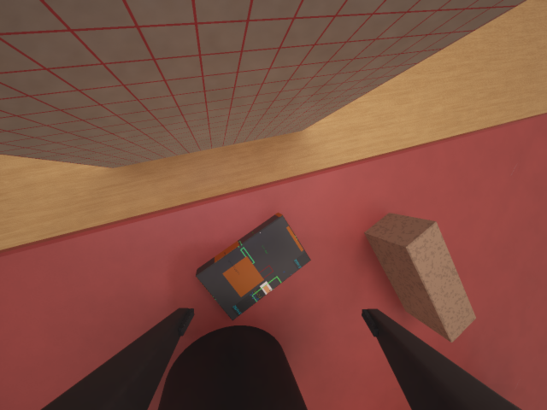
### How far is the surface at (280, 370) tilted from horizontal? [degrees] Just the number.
89

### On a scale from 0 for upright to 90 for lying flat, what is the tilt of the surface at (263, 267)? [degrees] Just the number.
90

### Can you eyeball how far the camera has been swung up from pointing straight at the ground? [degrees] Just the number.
17

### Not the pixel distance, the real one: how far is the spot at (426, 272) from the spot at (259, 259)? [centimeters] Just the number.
12.2

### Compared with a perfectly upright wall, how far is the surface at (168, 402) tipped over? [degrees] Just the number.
1

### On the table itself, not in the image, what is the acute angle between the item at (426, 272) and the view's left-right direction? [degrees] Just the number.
57

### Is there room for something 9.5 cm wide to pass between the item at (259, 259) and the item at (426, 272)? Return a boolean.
False

